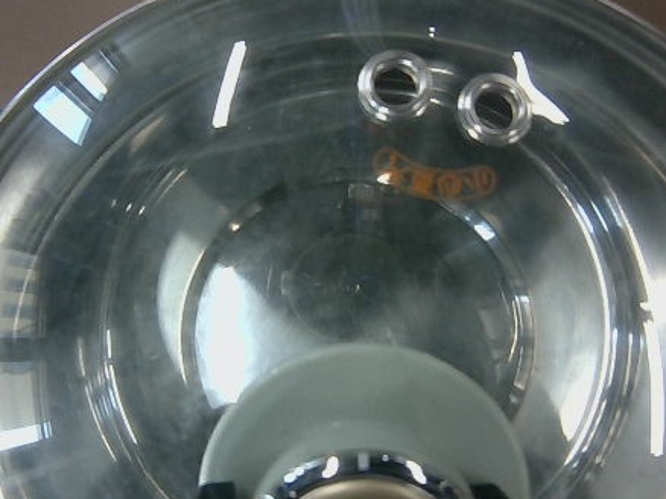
distance to the point at (236, 350) minus distance to the point at (371, 469): 9.8 cm.
farther one between the point at (298, 476) and the point at (583, 98): The point at (583, 98).
real distance the point at (251, 391) to the point at (469, 142): 10.0 cm.
straight-line distance the point at (236, 350) to the point at (298, 476): 10.0 cm.
the point at (251, 391) depth: 15.1 cm.
distance from camera to the point at (469, 142): 20.6 cm.
